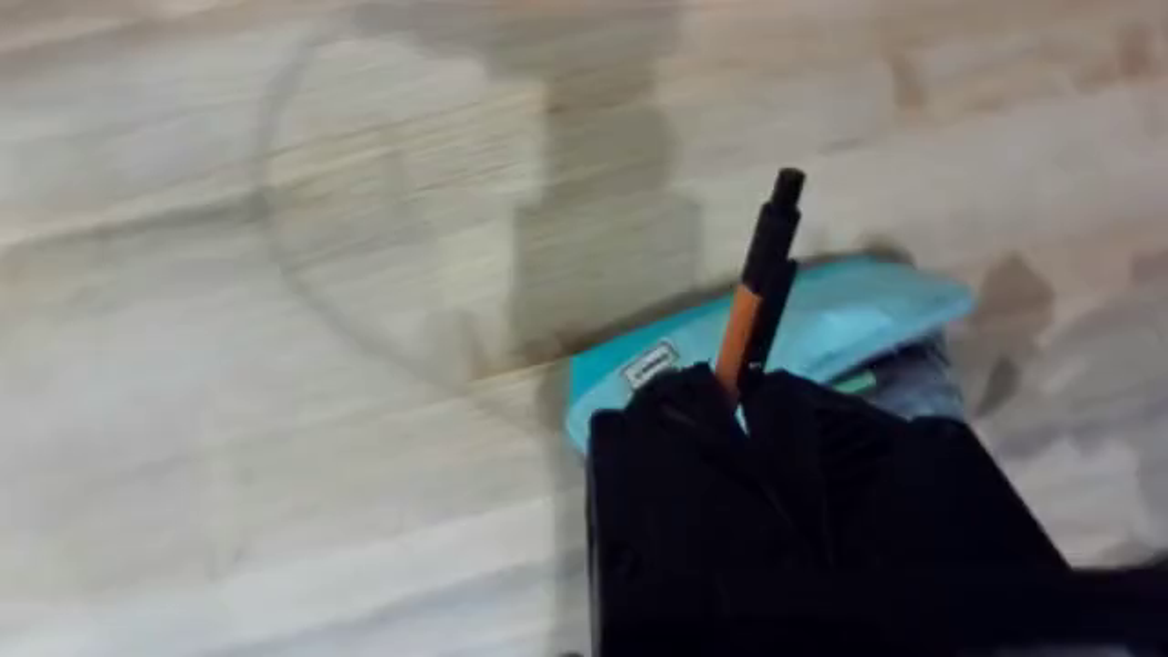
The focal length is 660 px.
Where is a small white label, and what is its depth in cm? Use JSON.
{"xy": [663, 354], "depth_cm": 37.7}
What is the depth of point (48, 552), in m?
0.409
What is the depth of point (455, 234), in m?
0.389
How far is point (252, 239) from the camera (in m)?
0.376
